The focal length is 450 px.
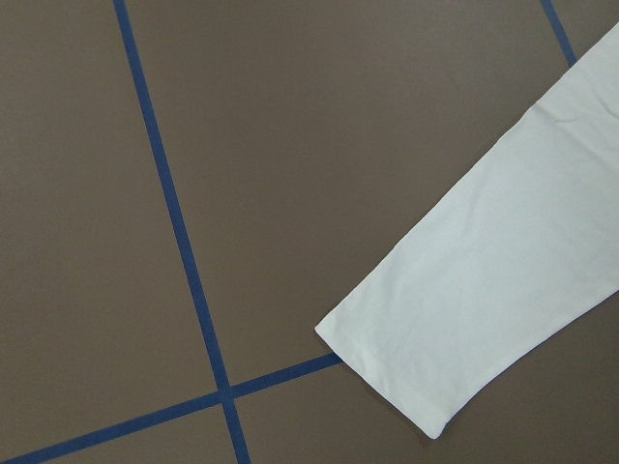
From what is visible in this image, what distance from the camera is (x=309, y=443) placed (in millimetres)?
361

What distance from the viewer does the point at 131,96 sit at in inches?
15.73

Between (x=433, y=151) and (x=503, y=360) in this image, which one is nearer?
(x=503, y=360)

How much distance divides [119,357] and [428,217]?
11.21 inches

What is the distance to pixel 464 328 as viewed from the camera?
1.256ft

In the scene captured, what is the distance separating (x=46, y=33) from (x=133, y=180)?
16.1cm

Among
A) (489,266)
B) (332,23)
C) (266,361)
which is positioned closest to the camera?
(266,361)

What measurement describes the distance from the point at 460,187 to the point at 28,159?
378 mm

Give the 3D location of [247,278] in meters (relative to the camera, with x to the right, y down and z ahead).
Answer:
(-0.053, 0.037, 0.379)

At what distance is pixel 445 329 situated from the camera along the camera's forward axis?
382mm

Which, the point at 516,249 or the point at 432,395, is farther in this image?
the point at 516,249

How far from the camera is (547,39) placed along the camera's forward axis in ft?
1.426

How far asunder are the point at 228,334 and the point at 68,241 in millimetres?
156

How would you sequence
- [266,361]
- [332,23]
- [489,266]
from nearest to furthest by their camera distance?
[266,361], [489,266], [332,23]

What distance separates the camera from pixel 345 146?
1.324ft

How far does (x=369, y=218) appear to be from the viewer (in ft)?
1.294

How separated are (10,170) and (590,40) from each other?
0.550m

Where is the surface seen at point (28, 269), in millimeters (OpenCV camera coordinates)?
(-232, 29, 370)

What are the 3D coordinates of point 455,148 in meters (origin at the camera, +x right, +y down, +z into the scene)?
(0.132, -0.079, 0.410)

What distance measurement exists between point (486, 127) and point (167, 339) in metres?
0.338

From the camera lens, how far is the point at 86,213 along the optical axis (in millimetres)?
380

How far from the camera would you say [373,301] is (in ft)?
1.253
